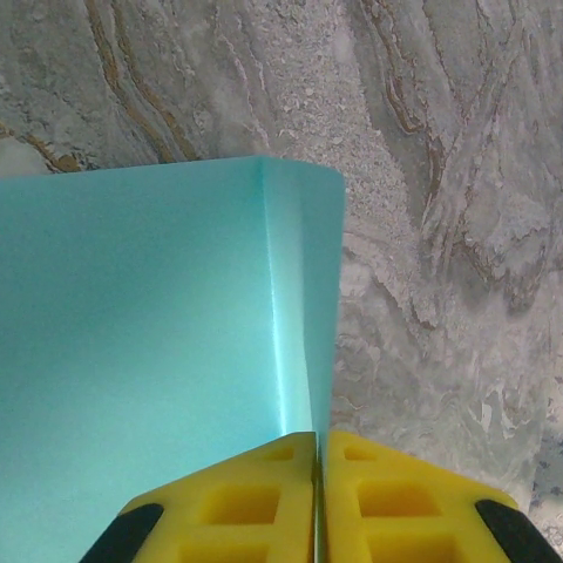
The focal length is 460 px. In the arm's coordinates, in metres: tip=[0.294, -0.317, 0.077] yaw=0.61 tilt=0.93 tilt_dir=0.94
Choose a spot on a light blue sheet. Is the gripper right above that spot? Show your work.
Light blue sheet: at (128, 340)
Where the gripper would land: (154, 384)
Error right in the image ≈ -0.007 m
Error up in the image ≈ 0.015 m
Image right, in the arm's axes = (cos(yaw), sin(yaw)) = (cos(0.61), sin(0.61)) = (0.820, 0.573)
Image up, in the arm's axes = (-sin(yaw), cos(yaw)) = (-0.573, 0.820)
Move = error right * image right + error up * image up = -0.007 * (0.820, 0.573) + 0.015 * (-0.573, 0.820) = (-0.014, 0.008) m
Goal = tip + move = (0.294, -0.317) + (-0.014, 0.008) = (0.280, -0.309) m
Distance to move = sqrt((-0.014)^2 + 0.008^2) = 0.016 m
Lined up (within 0.02 m)? 0.016 < 0.02, so yes
